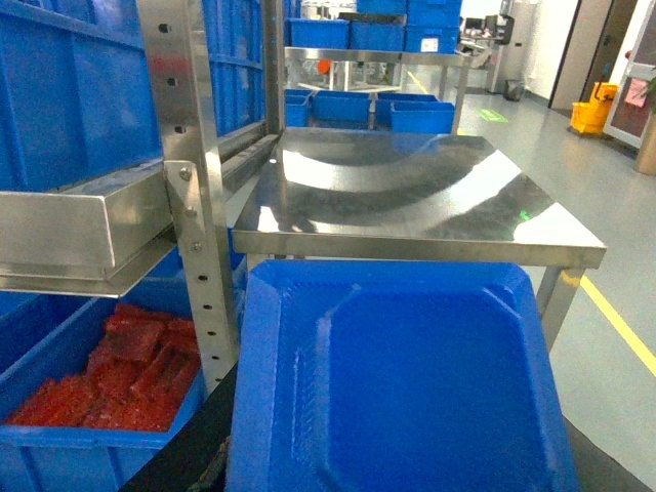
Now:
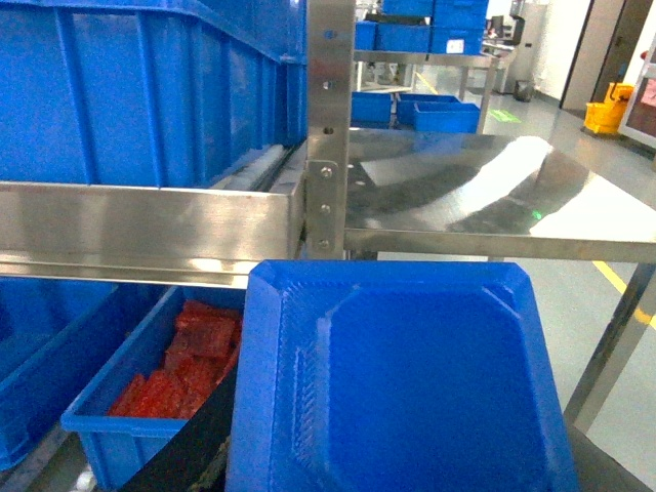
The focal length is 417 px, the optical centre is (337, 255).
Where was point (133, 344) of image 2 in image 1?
[44, 349]
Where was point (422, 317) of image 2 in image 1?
on the gripper
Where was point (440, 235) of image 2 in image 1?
[333, 236]
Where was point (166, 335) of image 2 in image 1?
[91, 338]
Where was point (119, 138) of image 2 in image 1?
out of view
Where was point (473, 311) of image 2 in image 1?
on the gripper
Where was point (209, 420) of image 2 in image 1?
on the gripper
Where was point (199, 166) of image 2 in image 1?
[12, 167]
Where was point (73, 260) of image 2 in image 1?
out of view
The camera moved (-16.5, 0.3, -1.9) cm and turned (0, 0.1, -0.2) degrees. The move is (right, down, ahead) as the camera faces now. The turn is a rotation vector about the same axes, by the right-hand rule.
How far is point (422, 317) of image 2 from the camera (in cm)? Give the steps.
Match in image 1: it moves with the camera, so can't triangulate
Depth by eye ≈ 6.6 cm
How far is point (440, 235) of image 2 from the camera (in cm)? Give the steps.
Match in image 1: (333, 236)
Lens distortion: small
With the camera's turn undone = (333, 236) rotated by (0, -0.1, 0.2) degrees = (332, 236)
Disparity in x = 332 - 440 = -108 px
Pixels from centre = 332 - 337 = -5 px
Depth = (focal length · move right - pixels from centre · move ahead) / disparity = (417 · (-16.5) - (-5) · (-1.9)) / (-108) = (-6880.5 - 9.5) / (-108) = -6890 / (-108) = 63.8 cm
